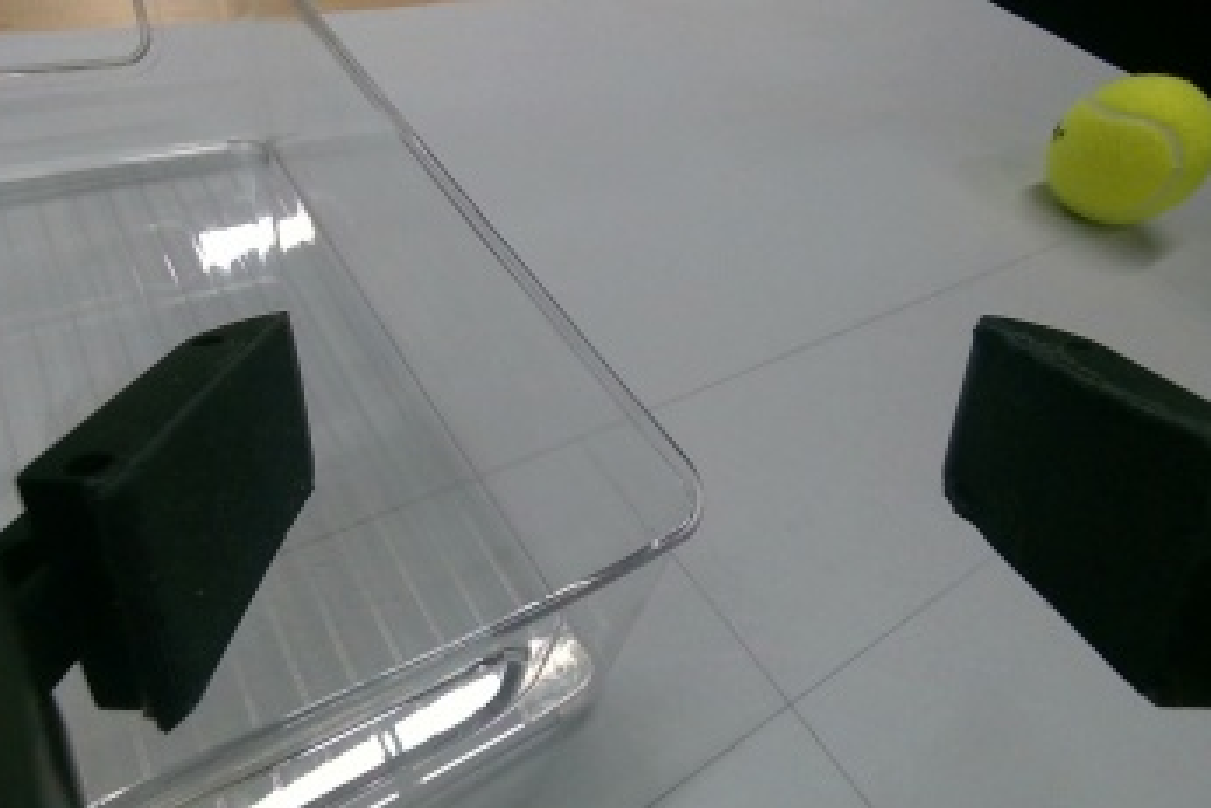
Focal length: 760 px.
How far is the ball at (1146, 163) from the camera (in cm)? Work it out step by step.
Physical size ≈ 6.5 cm
Edges: (1083, 100), (1185, 201)
Size in the image = √((1185 − 1083)² + (201 − 100)²) = 144 px
Depth = focal length × physical size ÷ size in the image = 760 × 6.5 ÷ 144 = 34.3 cm
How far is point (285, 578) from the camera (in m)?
0.181
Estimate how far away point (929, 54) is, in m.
0.499
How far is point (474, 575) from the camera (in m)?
0.184
